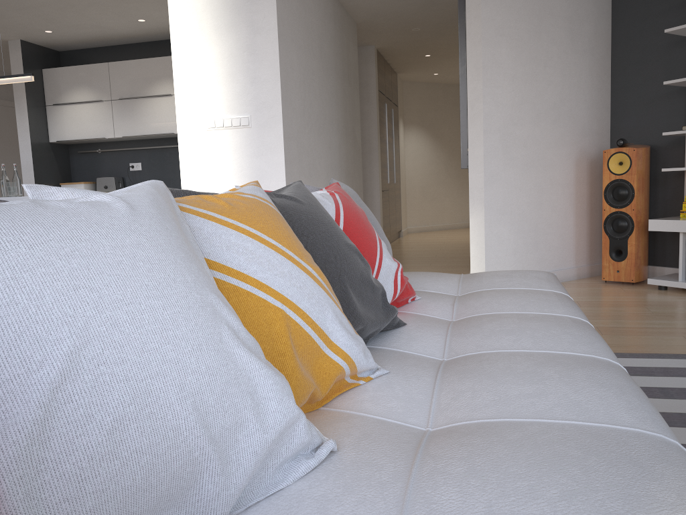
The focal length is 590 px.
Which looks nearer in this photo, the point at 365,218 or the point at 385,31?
the point at 365,218

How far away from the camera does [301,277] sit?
1.05m

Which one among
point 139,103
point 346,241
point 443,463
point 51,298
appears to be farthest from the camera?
point 139,103

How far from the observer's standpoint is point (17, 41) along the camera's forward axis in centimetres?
624

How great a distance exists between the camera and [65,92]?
256 inches

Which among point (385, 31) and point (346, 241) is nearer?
point (346, 241)

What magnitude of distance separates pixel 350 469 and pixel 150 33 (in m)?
6.37

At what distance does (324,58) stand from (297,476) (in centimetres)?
453

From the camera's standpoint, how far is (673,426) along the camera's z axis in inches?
74.7

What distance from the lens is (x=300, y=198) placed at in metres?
1.49

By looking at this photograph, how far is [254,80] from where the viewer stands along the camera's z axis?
3843mm

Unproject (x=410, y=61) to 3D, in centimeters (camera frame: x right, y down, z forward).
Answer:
(93, -270, 819)

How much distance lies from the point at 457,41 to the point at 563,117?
9.99ft

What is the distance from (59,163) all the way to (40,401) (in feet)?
23.0

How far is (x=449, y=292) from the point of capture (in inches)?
87.9

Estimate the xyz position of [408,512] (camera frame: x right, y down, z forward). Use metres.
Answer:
(0.08, 0.30, 0.70)

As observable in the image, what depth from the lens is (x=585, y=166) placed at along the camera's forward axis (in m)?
4.75

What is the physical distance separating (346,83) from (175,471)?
5.39 m

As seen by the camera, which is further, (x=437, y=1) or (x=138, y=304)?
(x=437, y=1)

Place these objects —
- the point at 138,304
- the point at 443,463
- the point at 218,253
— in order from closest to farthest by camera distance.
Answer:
the point at 138,304 < the point at 443,463 < the point at 218,253

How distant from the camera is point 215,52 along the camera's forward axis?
3883mm

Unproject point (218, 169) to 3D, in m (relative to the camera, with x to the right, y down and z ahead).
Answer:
(-0.84, -0.59, 3.98)

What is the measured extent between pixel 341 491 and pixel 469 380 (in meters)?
0.48
